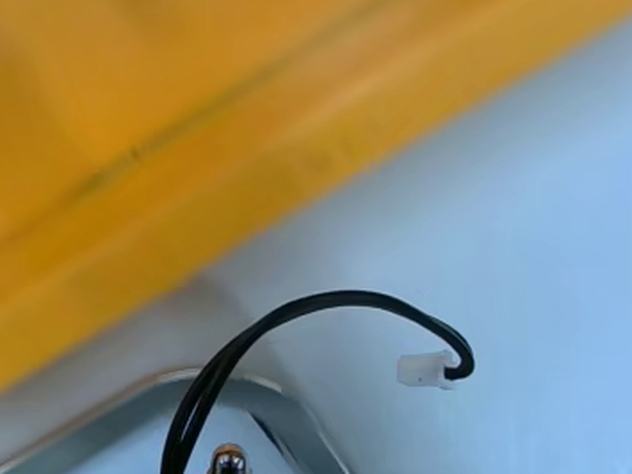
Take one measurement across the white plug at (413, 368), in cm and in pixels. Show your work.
True span ≈ 1.5 cm
Endpoints: (397, 368), (444, 368)
Span in pixels = 444 - 397 = 47 px
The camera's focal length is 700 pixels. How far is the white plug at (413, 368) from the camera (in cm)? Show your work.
Distance = focal length × true span / span in pixels = 700 × 1.5 / 47 = 22.3 cm
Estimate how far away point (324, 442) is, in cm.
20.9
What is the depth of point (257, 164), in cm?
13.8
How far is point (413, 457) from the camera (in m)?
0.24
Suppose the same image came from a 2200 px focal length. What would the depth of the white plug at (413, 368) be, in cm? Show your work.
Distance = focal length × true span / span in pixels = 2200 × 1.5 / 47 = 70.2 cm
